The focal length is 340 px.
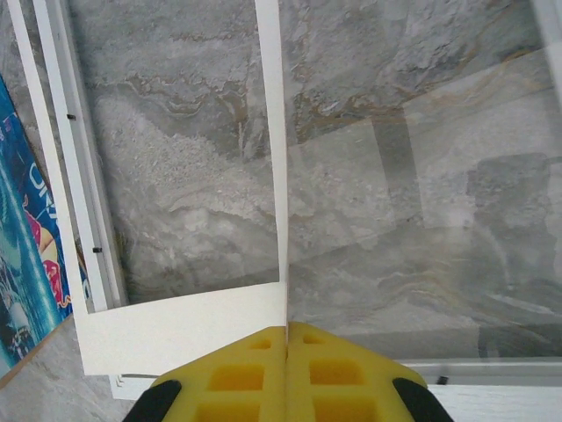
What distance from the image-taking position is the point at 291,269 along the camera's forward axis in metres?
0.214

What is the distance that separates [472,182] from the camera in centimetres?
16.3

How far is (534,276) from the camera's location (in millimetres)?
154

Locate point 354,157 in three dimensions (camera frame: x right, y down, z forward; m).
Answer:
(0.040, -0.030, 0.190)

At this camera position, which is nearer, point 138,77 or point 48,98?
point 138,77

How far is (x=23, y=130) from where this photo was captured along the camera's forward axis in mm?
359

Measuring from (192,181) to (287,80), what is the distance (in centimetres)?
9.9

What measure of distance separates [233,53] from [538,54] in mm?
167

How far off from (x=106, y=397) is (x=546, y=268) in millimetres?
362

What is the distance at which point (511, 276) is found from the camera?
0.518ft

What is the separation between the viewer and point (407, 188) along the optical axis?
0.178m

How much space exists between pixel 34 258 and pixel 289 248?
0.306m

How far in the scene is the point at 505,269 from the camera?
159 millimetres

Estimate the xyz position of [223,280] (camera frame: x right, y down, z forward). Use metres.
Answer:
(-0.041, 0.048, 0.241)

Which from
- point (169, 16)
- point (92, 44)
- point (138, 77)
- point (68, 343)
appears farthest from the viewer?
point (68, 343)

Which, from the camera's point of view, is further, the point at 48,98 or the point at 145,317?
the point at 48,98

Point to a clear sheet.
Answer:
[421,176]

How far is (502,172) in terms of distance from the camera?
157 millimetres
